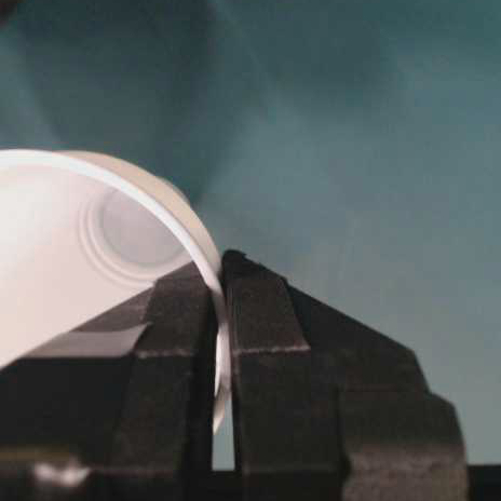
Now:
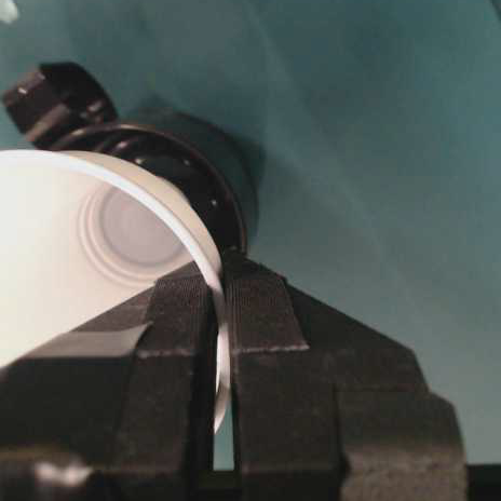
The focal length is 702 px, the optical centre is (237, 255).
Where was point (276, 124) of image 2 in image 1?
out of view
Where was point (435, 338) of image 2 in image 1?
[308, 113]
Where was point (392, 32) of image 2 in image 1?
out of view
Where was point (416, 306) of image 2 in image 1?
[278, 69]
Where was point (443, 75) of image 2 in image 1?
out of view
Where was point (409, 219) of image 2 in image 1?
out of view
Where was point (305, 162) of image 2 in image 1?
out of view
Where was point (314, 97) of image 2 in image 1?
out of view
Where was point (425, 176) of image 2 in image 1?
out of view
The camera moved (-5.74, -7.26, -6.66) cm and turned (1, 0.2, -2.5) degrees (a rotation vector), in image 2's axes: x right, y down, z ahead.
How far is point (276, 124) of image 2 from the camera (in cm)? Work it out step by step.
In image 1: out of view, so can't triangulate
Estimated depth ≈ 26.6 cm
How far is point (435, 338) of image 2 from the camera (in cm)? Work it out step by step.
In image 1: (308, 113)
Lens distortion: small
With the camera's turn undone = (308, 113) rotated by (-1, -0.2, 2.5) degrees = (311, 129)
Shift in y = 129 - 338 = -209 px
Pixels from centre = 129 - 255 = -126 px
Depth = (focal length * move down - pixels from centre * move ahead) / shift = (702 * (-7.26) - (-126) * (-6.66)) / (-209) = (-5096.52 - 839.16) / (-209) = -5935.68 / (-209) = 28.4 cm
